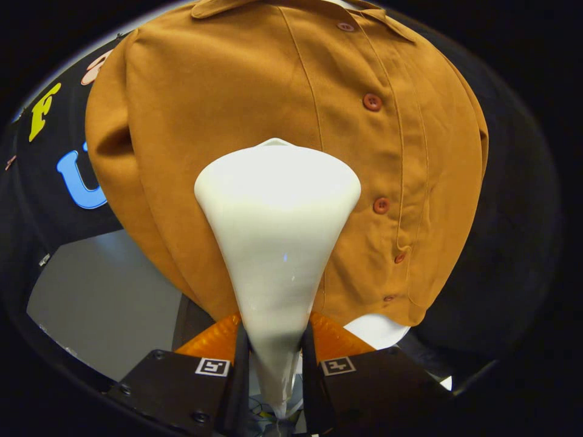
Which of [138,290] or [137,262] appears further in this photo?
[137,262]

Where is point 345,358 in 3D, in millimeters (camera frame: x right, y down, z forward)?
(26, 71, 66)

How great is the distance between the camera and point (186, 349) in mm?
71

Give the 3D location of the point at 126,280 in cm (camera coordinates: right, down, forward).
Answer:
(-21.3, 9.0, 17.9)

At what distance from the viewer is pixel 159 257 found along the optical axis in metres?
0.146

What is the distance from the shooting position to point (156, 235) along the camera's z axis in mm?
138

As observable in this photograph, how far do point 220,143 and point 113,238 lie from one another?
0.336 m

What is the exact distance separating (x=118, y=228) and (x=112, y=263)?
0.636 m

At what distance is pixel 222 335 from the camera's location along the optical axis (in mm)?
95

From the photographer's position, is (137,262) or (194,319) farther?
(137,262)

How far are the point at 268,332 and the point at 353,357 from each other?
0.055m

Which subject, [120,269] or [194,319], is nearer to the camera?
[194,319]

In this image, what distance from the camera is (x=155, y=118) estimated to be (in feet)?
0.320

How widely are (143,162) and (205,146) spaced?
5.0cm

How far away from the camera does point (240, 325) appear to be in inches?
4.33

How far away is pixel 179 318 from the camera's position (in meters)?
0.145

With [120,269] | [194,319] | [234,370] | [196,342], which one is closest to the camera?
[234,370]

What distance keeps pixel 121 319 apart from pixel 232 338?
16.5cm

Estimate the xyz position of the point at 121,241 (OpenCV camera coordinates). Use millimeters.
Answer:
(-292, 43, 249)

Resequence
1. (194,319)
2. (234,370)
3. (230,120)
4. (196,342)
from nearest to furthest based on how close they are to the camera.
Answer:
(234,370) → (196,342) → (230,120) → (194,319)

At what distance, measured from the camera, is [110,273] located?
0.187m

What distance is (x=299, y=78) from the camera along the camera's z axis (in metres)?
0.103

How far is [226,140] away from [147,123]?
64mm
